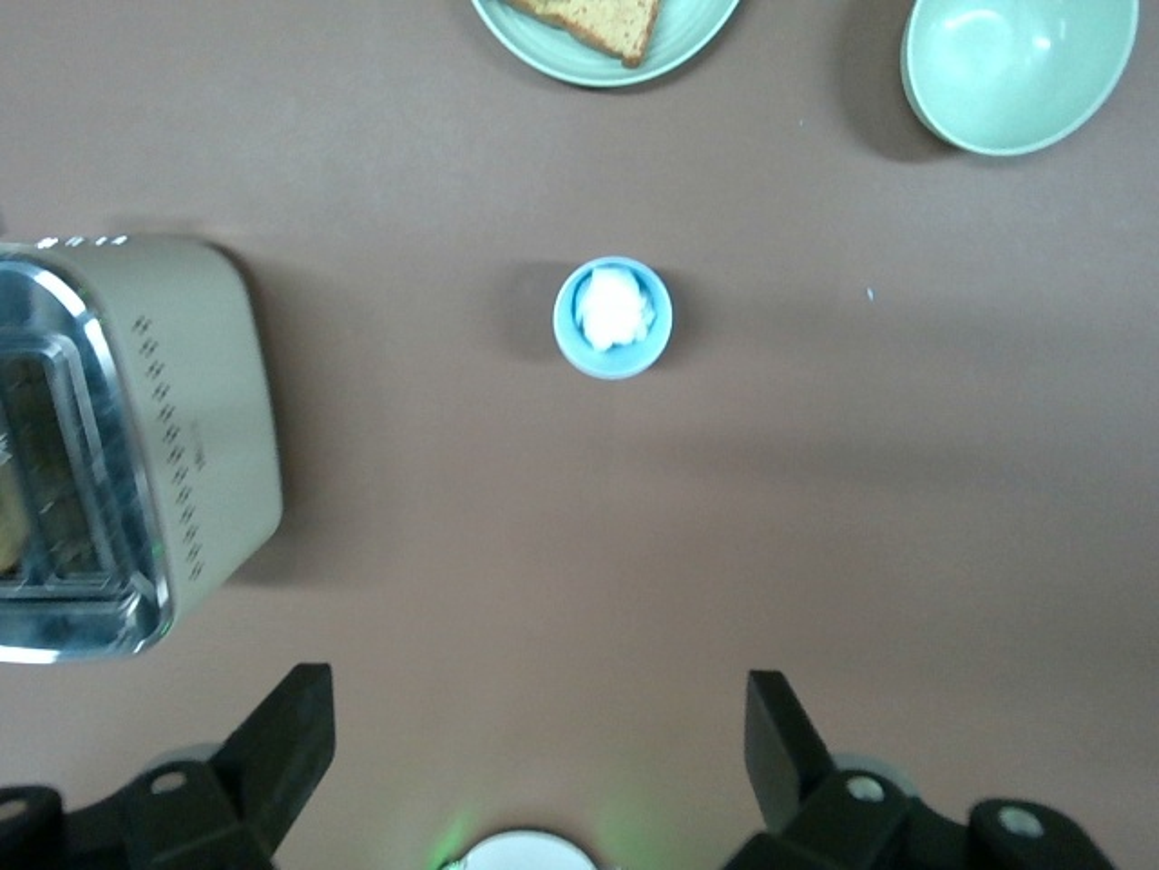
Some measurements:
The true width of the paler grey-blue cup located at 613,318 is 8 centimeters.
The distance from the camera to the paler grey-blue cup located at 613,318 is 50 centimeters.
